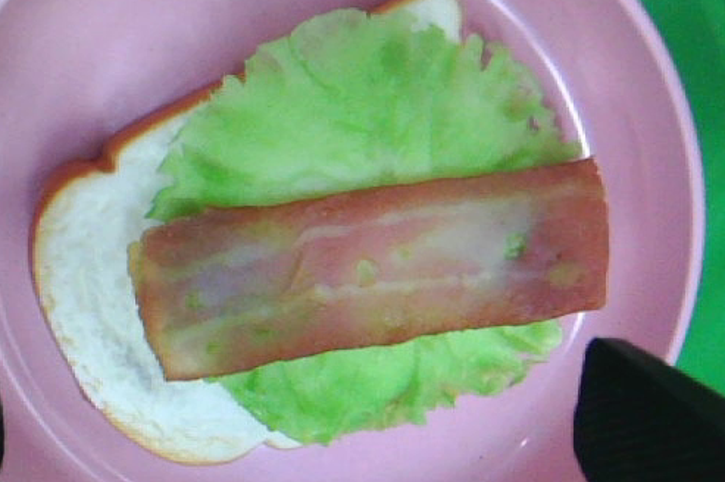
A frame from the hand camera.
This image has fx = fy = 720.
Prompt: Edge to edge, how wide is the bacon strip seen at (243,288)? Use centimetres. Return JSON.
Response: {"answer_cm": 4.3}

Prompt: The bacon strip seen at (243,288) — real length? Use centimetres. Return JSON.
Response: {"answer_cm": 12.5}

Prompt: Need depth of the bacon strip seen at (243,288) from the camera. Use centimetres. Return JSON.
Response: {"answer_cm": 18.7}

